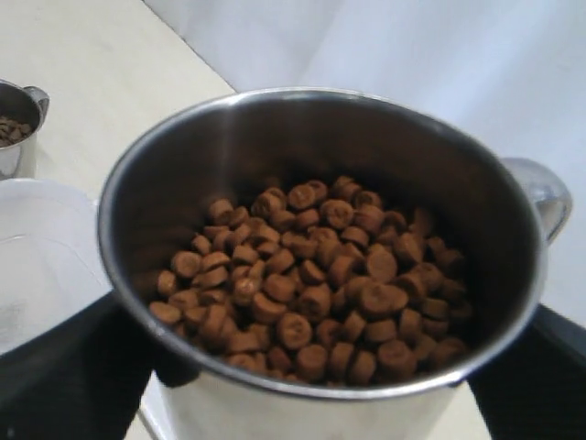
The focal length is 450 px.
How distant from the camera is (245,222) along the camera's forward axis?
0.125 m

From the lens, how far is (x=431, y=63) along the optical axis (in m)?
0.453

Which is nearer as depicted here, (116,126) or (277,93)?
(277,93)

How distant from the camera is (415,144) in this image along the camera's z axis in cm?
12.7

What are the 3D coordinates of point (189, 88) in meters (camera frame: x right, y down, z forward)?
(-0.138, -0.153, 0.611)

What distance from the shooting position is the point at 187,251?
0.421 feet

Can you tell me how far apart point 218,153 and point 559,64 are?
37.5 centimetres

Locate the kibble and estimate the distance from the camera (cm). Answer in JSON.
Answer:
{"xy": [311, 275], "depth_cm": 10.9}

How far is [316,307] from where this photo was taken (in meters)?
0.104

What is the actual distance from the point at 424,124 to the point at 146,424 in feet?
0.968

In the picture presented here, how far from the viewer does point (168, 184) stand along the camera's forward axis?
0.117 m

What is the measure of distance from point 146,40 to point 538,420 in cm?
66.9

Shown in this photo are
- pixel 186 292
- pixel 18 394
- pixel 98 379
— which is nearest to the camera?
pixel 18 394

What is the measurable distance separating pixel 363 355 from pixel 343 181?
0.057 metres

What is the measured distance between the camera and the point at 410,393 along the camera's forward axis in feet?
0.220

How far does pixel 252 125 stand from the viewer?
0.422 ft

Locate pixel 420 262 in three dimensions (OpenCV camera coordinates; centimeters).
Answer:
(3.3, 1.5, 11.5)

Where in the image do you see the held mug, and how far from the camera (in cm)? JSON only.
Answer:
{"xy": [276, 115], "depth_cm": 13.0}

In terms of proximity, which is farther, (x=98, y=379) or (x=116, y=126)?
(x=116, y=126)
